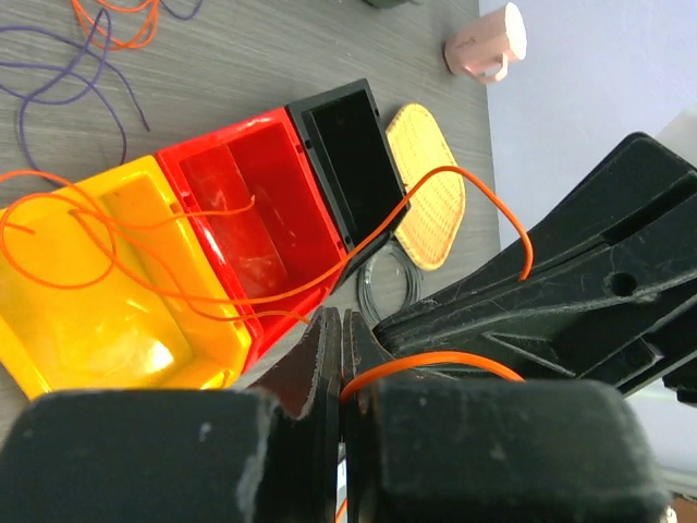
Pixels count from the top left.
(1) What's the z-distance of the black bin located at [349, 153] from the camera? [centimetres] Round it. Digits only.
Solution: 46
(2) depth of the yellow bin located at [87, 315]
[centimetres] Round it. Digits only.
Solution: 29
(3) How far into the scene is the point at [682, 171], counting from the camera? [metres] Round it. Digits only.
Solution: 0.14
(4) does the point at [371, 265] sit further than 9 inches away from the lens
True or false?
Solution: True
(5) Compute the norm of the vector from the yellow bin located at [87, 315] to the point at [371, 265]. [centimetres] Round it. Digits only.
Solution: 31
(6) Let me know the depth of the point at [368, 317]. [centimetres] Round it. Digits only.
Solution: 51
